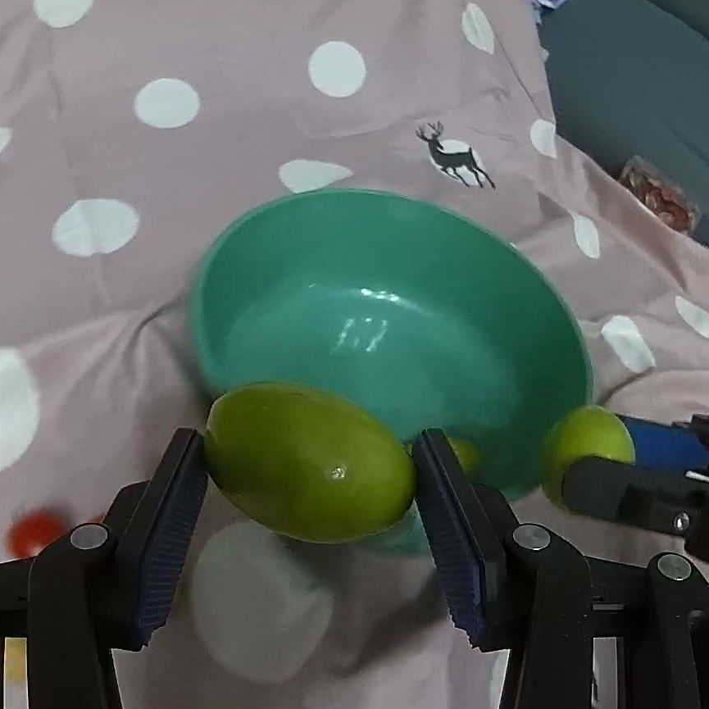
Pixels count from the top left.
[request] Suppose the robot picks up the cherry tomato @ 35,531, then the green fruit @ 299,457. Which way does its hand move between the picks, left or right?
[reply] right
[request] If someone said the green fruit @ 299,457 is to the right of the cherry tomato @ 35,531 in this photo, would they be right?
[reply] yes
